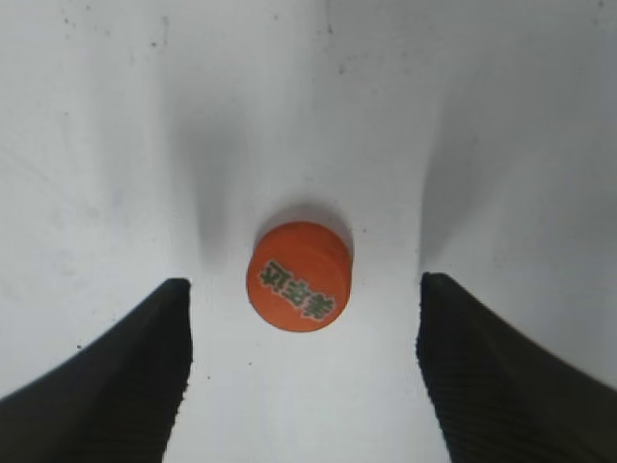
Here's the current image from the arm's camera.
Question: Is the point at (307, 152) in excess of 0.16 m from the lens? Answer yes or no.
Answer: no

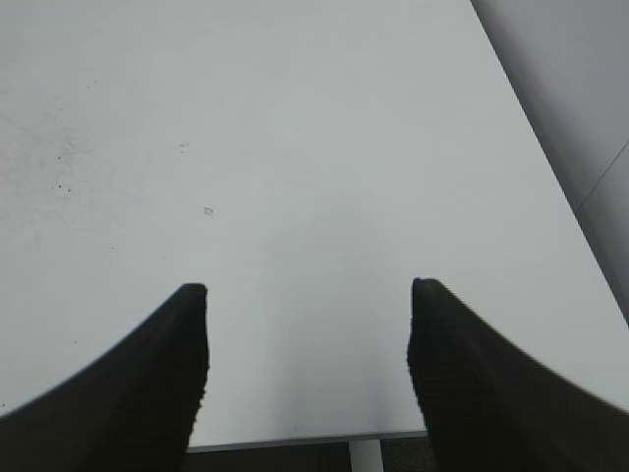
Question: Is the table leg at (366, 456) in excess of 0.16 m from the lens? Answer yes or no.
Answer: yes

